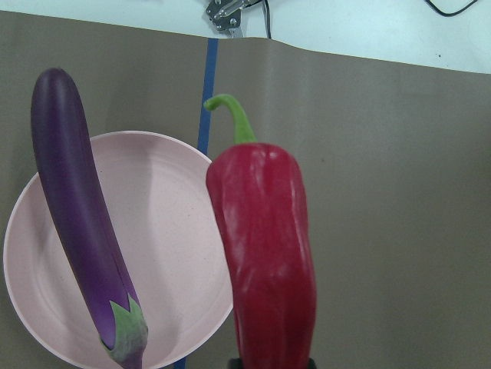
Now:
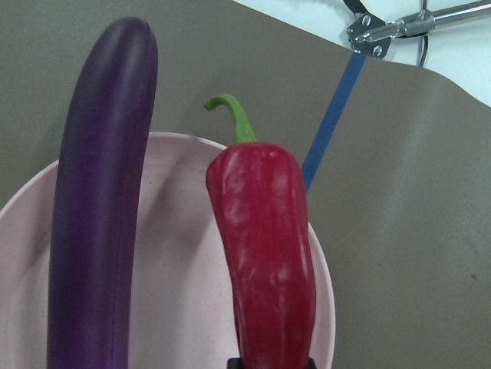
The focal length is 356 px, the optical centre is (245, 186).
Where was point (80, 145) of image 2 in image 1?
[51, 161]
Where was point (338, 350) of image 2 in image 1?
hidden
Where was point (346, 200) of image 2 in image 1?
[233, 141]
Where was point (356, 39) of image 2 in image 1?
[215, 17]
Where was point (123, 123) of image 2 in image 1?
[72, 138]
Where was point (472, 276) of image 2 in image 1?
[322, 160]
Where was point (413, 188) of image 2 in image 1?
[272, 120]
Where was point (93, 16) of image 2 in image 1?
[7, 65]
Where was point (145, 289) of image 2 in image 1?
[124, 240]
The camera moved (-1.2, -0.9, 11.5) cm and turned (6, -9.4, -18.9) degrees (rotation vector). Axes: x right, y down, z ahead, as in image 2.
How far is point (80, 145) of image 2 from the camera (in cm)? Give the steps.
Match in image 1: (51, 161)
Lens distortion: small
With the camera's turn undone = (51, 161) rotated by (-6, 9.4, 18.9) degrees = (133, 151)
Disparity in x = 133 - 80 = 53 px
Pixels from centre = 133 - 245 = -112 px
Depth = (focal length · move right - pixels from centre · move ahead) / disparity = (356 · (-1.2) - (-112) · 11.5) / 53 = (-427.2 - (-1288)) / 53 = 860.8 / 53 = 16.2 cm
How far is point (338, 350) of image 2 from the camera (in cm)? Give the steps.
Match in image 1: hidden, so can't triangulate
Estimated depth ≈ 20.9 cm
